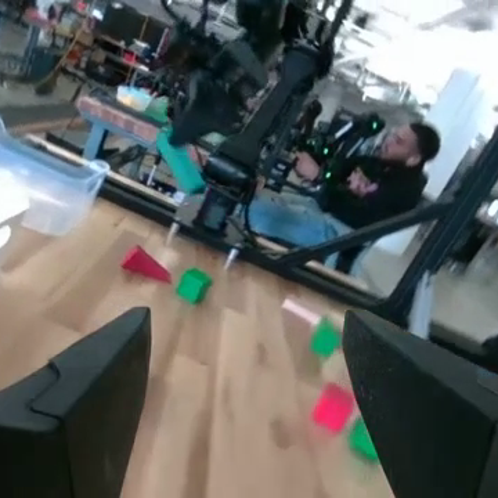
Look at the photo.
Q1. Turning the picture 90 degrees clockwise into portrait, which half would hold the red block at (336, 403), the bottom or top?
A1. bottom

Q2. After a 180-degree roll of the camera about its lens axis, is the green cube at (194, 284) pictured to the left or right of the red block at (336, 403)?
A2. right

